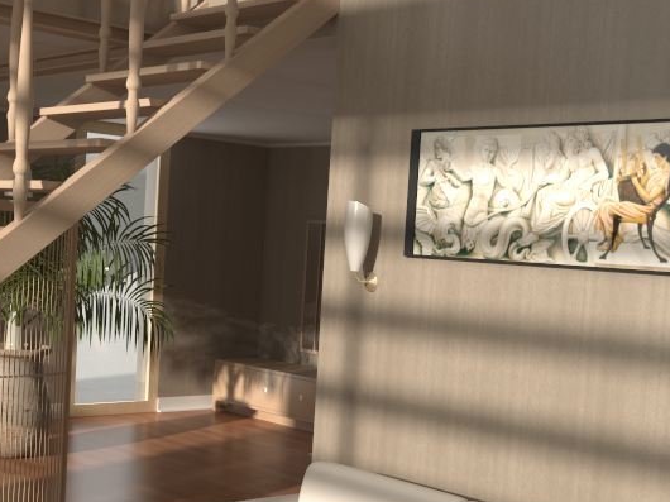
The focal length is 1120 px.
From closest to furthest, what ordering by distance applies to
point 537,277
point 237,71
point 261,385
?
point 537,277
point 237,71
point 261,385

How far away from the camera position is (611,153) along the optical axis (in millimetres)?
3678

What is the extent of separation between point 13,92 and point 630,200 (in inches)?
103

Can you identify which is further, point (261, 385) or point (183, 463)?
point (261, 385)

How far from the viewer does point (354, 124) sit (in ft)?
15.1

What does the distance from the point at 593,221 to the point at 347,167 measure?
1246 mm

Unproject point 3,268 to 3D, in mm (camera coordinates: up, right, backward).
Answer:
(-60, -1104, -3744)

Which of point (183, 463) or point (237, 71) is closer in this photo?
point (237, 71)

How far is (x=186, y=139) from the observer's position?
9.69 meters

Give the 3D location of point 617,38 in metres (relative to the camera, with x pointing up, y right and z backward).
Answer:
(0.69, 0.92, -3.70)

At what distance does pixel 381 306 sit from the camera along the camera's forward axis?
14.6 feet

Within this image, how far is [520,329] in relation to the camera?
12.9 ft

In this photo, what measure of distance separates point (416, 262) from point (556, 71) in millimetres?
913

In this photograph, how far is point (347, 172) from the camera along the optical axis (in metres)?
4.63

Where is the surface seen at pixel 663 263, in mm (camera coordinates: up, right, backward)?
(-40, 1031, -3516)

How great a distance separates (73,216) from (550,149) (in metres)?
1.66

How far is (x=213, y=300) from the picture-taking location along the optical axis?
9955mm

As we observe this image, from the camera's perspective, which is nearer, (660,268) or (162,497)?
(660,268)

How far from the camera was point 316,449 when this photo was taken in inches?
185

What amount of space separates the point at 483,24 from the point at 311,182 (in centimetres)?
579

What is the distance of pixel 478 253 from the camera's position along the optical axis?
4.07m

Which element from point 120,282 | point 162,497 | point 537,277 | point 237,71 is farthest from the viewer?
point 120,282

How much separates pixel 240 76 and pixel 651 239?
1.72 metres
